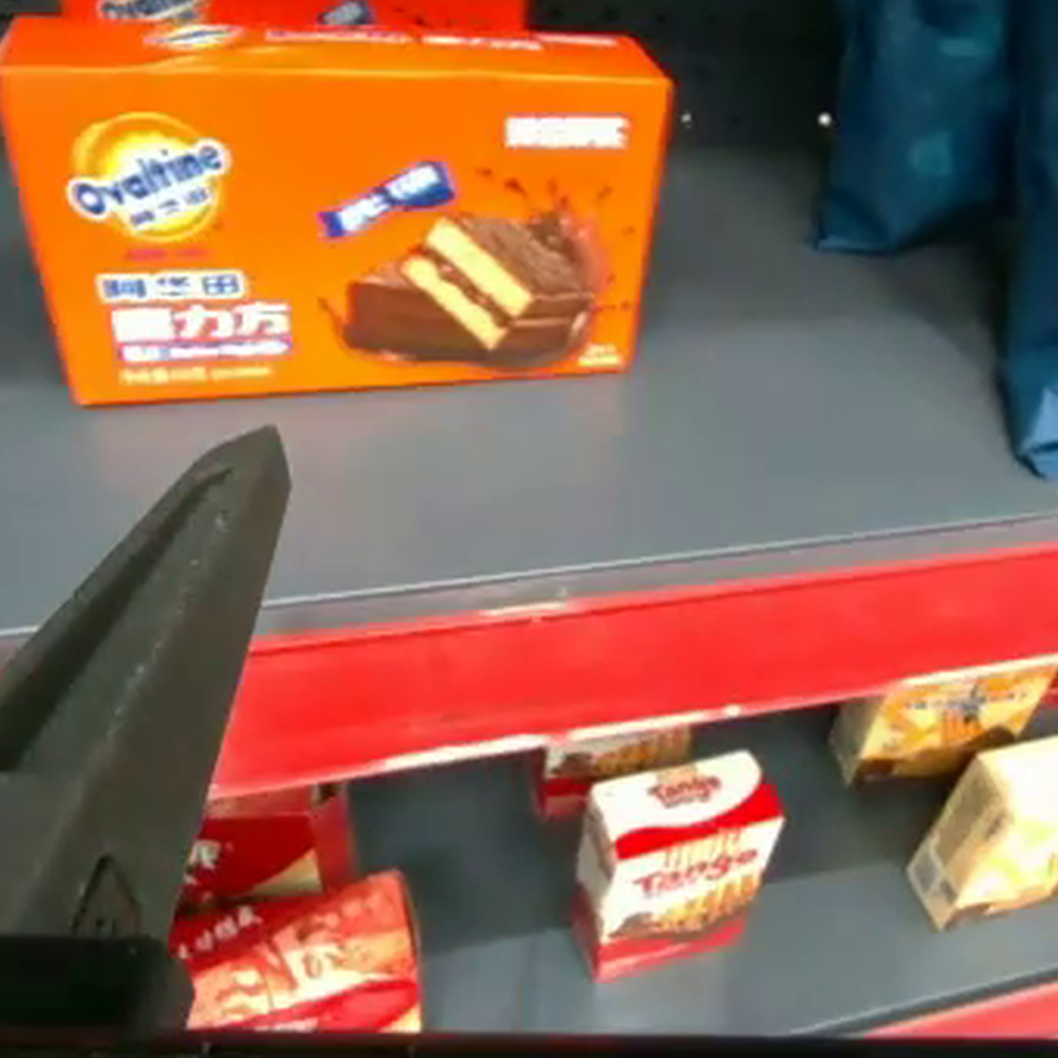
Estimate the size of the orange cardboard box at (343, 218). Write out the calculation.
True size ≈ 17.7 cm
Endpoints: (21, 208), (653, 229)
Size in pixels = √((653 - 21)² + (229 - 208)²) = 632 px
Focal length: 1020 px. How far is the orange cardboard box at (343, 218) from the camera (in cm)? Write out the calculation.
Depth = focal length · true size / size in pixels = 1020 · 17.7 / 632 = 28.6 cm
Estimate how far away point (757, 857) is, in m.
0.56
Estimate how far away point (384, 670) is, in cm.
26.4
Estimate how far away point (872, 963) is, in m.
0.63
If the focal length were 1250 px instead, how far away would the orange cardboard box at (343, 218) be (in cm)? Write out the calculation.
Depth = focal length · true size / size in pixels = 1250 · 17.7 / 632 = 35.0 cm
